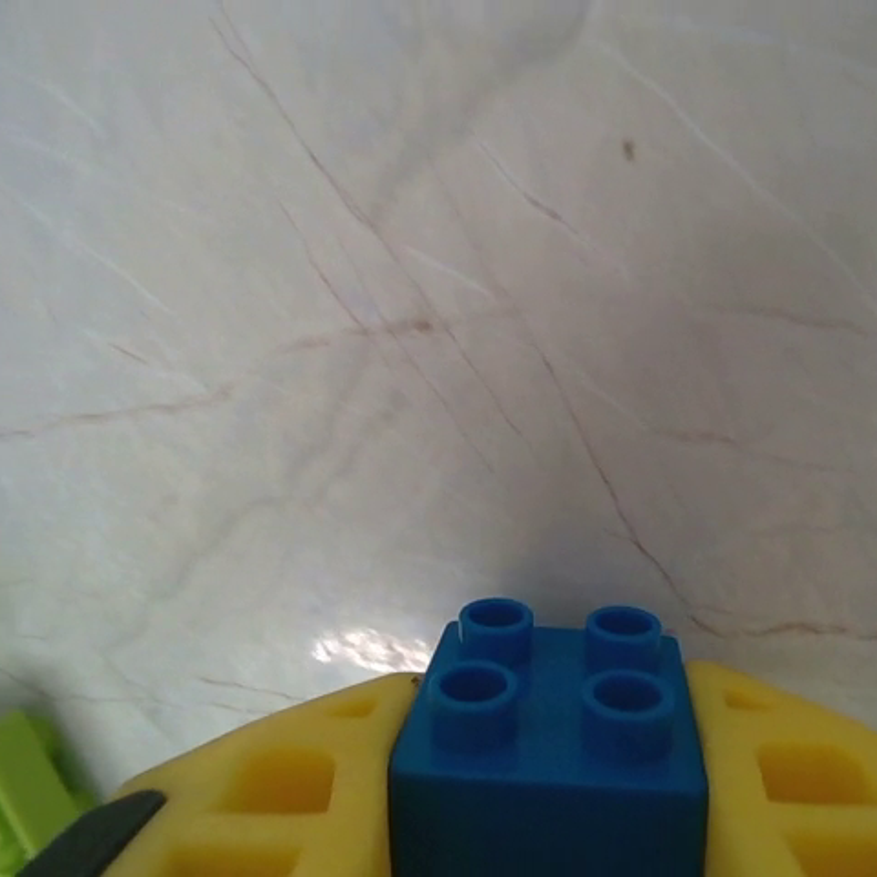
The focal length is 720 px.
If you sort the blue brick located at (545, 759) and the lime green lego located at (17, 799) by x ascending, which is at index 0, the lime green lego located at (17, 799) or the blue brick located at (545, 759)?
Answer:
the lime green lego
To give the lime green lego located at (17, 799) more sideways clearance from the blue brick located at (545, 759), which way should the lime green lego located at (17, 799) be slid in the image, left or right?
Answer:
left
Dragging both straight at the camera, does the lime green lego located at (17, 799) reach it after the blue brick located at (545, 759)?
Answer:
yes
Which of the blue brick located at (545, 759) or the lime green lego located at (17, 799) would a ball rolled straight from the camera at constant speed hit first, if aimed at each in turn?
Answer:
the blue brick
